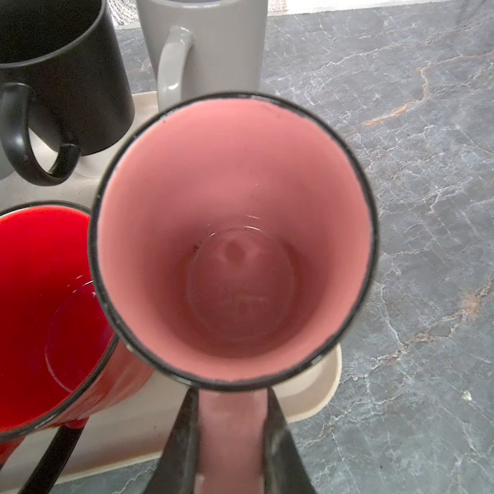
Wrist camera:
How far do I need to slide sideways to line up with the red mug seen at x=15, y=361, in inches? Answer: 4.3 inches left.
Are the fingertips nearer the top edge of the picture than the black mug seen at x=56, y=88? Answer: No.
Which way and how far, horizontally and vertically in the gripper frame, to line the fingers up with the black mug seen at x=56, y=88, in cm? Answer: Go 9.7 centimeters left and 9.1 centimeters up.
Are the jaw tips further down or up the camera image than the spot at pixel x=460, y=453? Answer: In the camera image, the jaw tips appear further up.
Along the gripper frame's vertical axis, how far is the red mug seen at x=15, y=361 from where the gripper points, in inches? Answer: Move the gripper 1.0 inches down.
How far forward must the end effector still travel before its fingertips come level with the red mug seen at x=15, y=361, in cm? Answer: It's 3.8 centimeters.
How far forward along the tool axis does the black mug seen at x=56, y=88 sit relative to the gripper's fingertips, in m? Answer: Approximately 0.113 meters.
